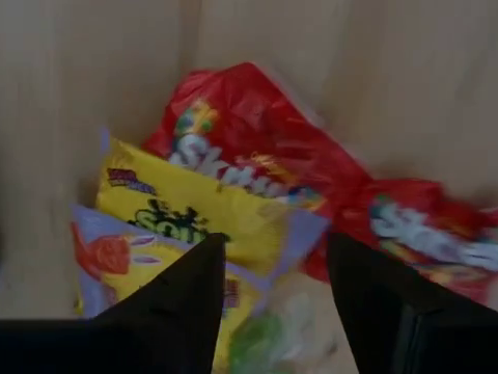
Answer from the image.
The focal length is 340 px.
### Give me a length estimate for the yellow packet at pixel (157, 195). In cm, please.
6.7

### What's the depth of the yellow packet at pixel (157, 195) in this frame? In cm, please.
10.9

